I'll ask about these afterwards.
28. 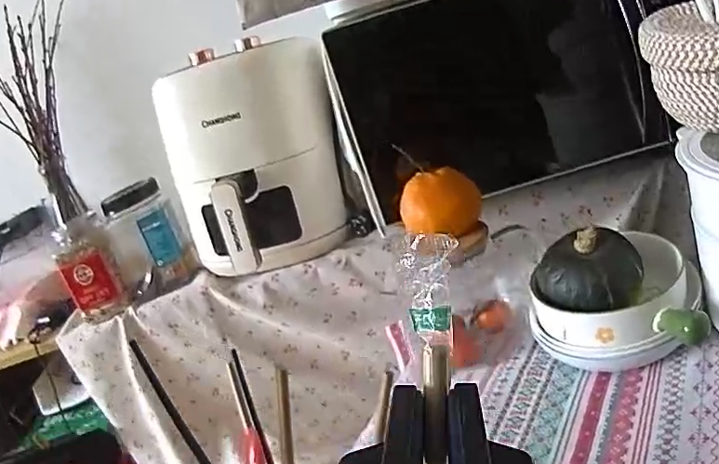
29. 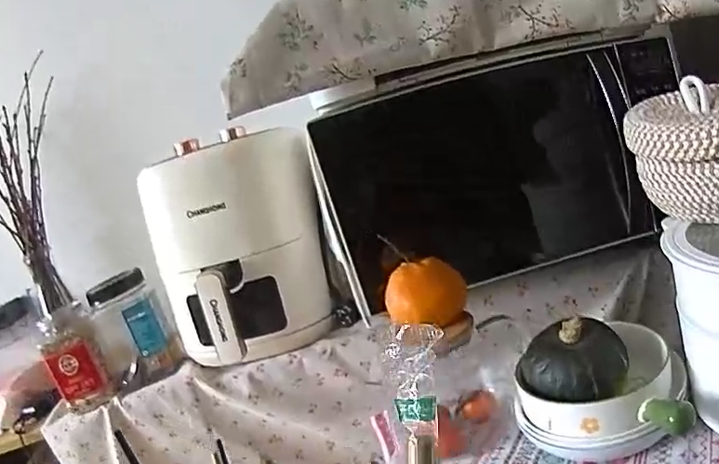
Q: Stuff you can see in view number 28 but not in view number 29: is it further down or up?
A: down
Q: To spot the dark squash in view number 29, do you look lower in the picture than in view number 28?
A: yes
